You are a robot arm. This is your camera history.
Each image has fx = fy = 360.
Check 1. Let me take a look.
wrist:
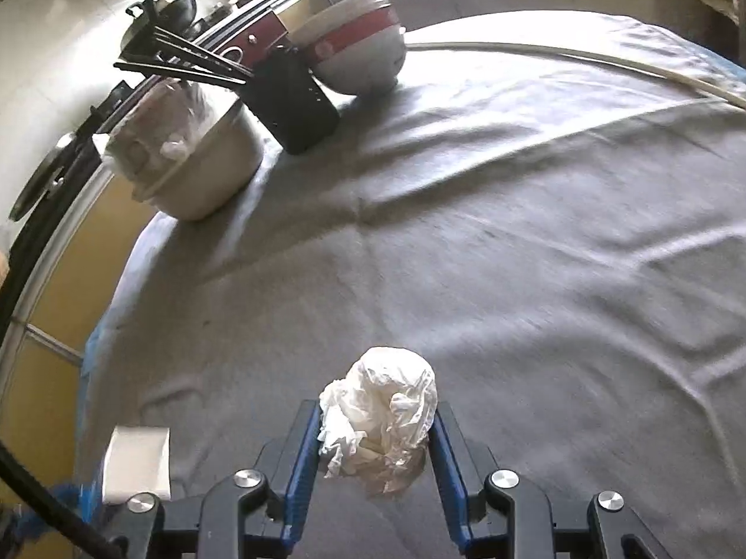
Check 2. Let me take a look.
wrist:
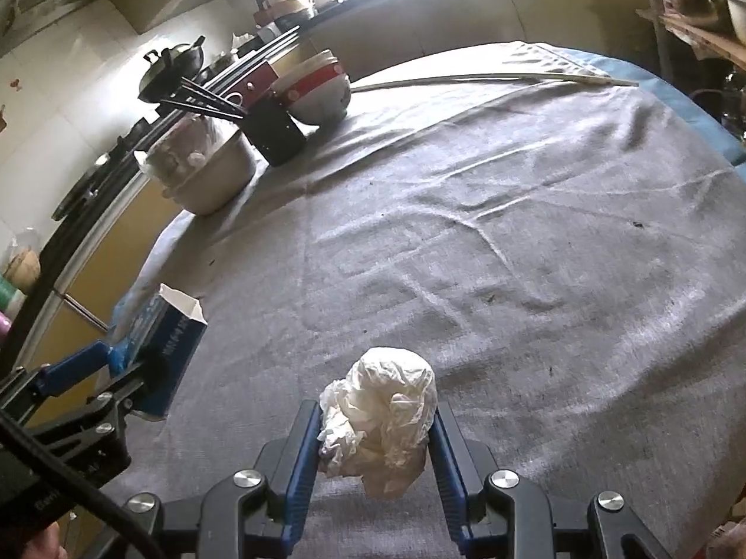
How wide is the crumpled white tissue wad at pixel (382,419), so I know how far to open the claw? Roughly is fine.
34 mm
